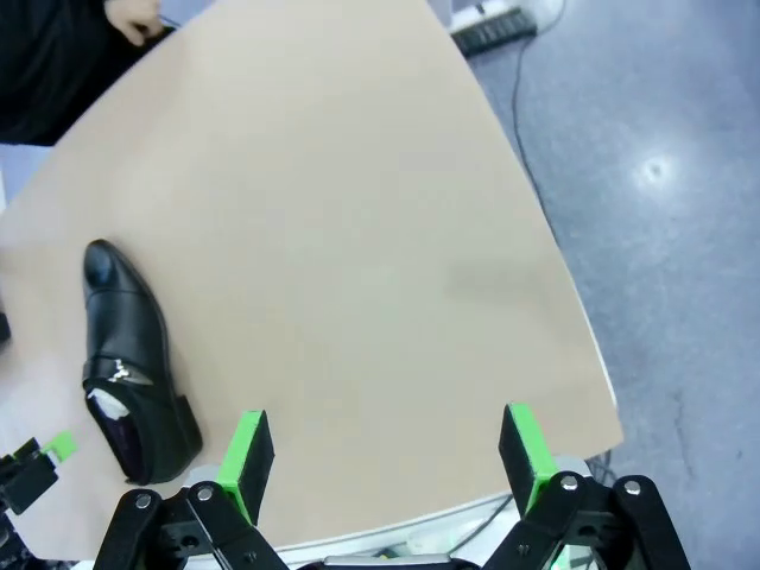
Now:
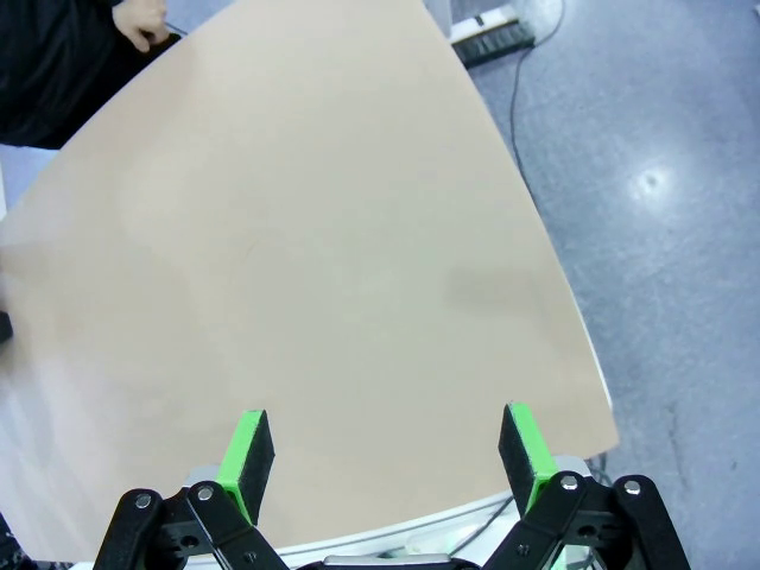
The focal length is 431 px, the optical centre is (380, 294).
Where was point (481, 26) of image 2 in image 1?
[482, 15]
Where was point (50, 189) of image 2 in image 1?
[45, 187]
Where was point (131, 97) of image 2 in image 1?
[123, 93]
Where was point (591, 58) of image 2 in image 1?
[593, 45]
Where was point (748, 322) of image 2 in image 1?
[753, 312]
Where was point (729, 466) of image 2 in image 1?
[734, 456]
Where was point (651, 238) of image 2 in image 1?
[655, 226]
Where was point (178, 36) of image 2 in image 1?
[172, 28]
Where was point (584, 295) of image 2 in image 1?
[588, 284]
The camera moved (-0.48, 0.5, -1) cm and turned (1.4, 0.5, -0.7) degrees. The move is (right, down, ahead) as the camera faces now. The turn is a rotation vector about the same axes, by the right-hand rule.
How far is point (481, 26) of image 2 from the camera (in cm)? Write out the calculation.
Same point in image 1: (482, 15)
Lens distortion: too large to triangulate
Depth by eye ≈ 112.8 cm
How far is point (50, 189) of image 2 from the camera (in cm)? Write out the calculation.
Same point in image 1: (45, 187)
Lens distortion: too large to triangulate
Depth by eye ≈ 46.9 cm
